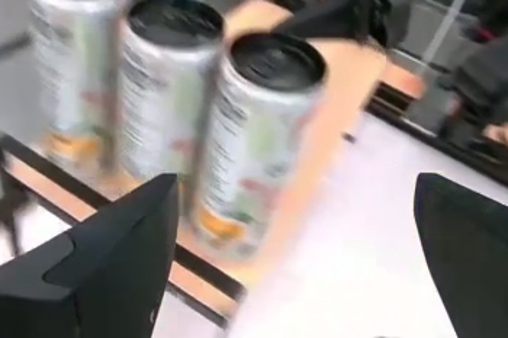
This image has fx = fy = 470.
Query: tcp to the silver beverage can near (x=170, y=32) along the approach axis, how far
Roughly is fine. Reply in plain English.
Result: Along the gripper's pointing direction, the silver beverage can near (x=170, y=32) lies ahead of the fingertips by 15 cm.
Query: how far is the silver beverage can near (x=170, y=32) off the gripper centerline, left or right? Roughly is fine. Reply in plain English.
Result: The off-center distance of the silver beverage can near (x=170, y=32) from the gripper centerline is 5 cm to the left.
